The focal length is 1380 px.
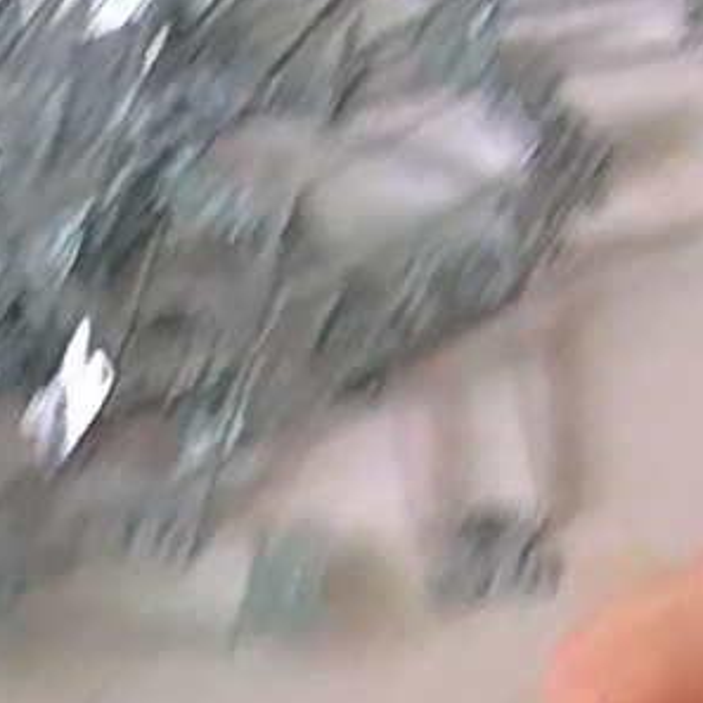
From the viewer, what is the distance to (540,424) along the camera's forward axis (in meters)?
0.38

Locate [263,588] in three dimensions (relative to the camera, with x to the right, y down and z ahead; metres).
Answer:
(-0.022, 0.059, 0.359)

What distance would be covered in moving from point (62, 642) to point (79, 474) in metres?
0.04

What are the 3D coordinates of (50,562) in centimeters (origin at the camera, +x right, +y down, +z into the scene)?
(-7.7, 5.4, 37.1)

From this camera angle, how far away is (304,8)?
466 millimetres

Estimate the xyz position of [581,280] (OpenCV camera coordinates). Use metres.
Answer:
(0.067, -0.020, 0.398)

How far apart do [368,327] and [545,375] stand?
51 millimetres

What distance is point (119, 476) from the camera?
379 millimetres

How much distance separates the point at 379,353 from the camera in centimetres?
38.6

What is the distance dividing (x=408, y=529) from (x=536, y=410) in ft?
0.16

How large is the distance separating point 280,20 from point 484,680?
23.5 centimetres

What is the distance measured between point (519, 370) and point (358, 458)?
0.05 metres

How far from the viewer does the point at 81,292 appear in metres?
0.39

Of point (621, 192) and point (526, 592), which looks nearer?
point (526, 592)

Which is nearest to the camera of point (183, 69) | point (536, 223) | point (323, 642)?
point (323, 642)

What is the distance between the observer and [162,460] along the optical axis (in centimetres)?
38.0

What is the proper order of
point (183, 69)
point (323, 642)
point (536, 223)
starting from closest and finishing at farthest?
point (323, 642)
point (536, 223)
point (183, 69)

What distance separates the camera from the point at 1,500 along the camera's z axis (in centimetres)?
37.7

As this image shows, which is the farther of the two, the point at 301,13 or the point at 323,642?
the point at 301,13

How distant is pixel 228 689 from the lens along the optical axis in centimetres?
34.8

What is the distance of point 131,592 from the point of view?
0.36 m

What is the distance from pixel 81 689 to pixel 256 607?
4.6 centimetres
